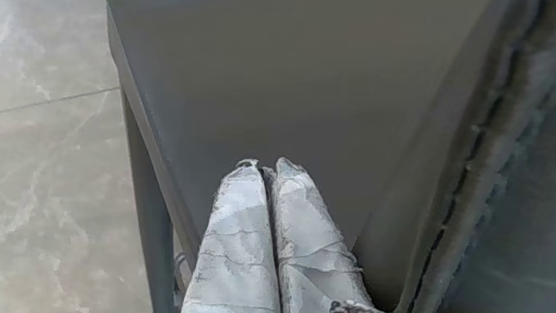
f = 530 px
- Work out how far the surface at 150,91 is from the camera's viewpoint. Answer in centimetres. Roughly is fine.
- 34 centimetres
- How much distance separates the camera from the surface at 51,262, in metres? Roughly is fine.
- 0.89 metres
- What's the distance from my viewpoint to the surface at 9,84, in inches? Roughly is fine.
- 48 inches
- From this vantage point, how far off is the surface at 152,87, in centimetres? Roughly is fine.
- 34 centimetres
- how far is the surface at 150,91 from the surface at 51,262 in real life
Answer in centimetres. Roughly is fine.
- 68 centimetres
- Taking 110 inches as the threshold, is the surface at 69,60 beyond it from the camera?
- no
